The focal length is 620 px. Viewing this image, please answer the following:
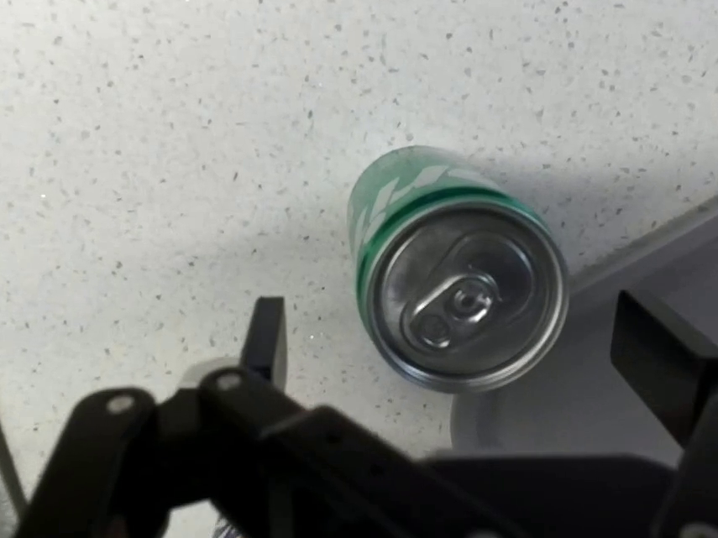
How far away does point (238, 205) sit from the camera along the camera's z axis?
0.855 feet

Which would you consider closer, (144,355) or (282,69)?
(282,69)

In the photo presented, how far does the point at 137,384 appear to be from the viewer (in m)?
0.284

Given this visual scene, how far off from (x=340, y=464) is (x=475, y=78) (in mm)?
199

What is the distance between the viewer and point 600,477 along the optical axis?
0.095 m

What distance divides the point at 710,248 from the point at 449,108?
0.432 ft

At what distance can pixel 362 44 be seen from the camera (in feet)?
0.797

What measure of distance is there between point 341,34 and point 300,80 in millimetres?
24

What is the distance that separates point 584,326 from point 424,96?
12.7 cm

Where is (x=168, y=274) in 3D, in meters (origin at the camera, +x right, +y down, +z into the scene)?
(-0.084, 0.003, 0.269)

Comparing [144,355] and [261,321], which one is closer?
[261,321]

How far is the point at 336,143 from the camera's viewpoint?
0.254 m

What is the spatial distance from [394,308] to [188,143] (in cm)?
12.8

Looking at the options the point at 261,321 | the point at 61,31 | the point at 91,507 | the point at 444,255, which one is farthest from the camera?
the point at 61,31

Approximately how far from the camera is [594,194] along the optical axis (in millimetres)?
266

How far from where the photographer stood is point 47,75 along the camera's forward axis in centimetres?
24.0

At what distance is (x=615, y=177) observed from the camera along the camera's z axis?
10.40 inches

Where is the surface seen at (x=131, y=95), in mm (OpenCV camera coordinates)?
(-92, -70, 244)

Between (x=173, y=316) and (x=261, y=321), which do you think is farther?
(x=173, y=316)

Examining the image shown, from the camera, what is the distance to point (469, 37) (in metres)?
0.244

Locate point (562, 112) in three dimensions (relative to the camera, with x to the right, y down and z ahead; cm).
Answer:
(8.3, -6.4, 25.5)

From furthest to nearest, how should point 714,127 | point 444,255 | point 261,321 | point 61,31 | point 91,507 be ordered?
point 714,127 > point 61,31 > point 444,255 > point 261,321 > point 91,507

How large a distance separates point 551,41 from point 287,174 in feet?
0.388
